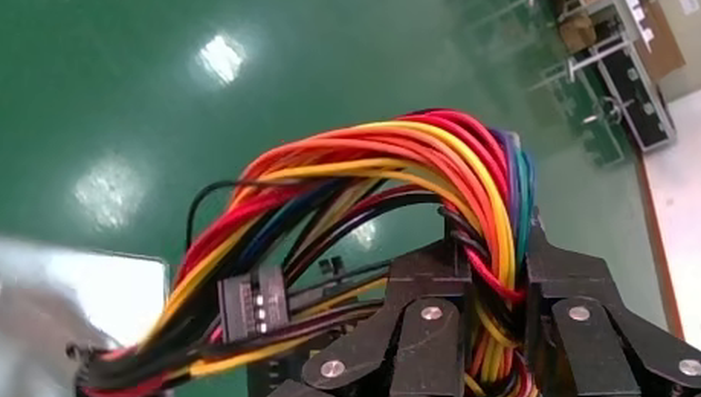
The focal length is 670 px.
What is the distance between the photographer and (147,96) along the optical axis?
5.581 ft

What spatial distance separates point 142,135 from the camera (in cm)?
164.4

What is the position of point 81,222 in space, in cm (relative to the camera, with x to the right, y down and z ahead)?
(-53.1, 4.9, 142.3)

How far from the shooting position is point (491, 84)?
4.177 m

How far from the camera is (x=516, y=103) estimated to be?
4516 mm

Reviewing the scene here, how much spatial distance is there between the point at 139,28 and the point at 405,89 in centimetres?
149.0

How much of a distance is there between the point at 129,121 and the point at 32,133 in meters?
0.249

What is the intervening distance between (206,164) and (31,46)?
0.473 metres

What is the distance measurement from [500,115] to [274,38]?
2.187 meters

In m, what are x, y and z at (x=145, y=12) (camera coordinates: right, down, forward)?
(-0.512, -0.472, 1.806)

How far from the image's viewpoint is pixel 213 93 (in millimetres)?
1905

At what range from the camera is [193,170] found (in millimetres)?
1739

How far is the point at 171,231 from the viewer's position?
5.279 feet

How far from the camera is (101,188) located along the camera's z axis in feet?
4.893

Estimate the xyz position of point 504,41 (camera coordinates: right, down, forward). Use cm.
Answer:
(113.8, -115.0, 482.0)

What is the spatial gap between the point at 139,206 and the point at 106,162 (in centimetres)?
11.7

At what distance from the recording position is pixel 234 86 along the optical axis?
200.8 centimetres
